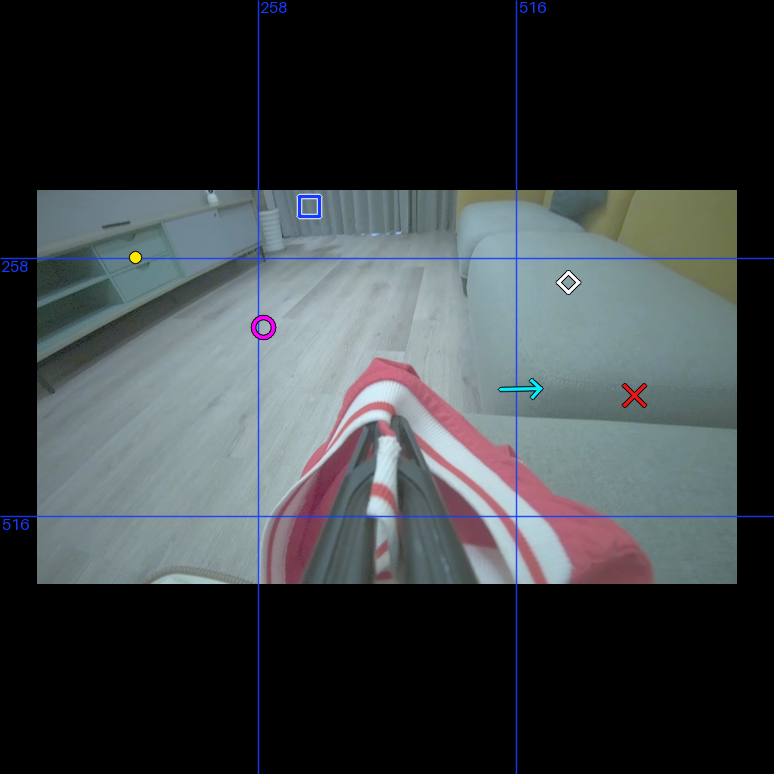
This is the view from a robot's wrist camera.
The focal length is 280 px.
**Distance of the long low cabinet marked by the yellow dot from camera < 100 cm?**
no

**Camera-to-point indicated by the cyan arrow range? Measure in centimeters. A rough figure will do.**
48 cm

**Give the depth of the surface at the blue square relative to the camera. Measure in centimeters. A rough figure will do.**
330 cm

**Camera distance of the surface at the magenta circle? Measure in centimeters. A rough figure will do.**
149 cm

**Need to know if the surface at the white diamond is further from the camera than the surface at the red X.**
yes

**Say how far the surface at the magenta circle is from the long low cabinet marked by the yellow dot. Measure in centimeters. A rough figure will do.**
80 cm

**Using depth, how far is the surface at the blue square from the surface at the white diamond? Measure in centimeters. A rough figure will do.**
346 cm

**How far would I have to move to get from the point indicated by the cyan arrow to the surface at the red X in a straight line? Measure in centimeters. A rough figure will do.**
14 cm

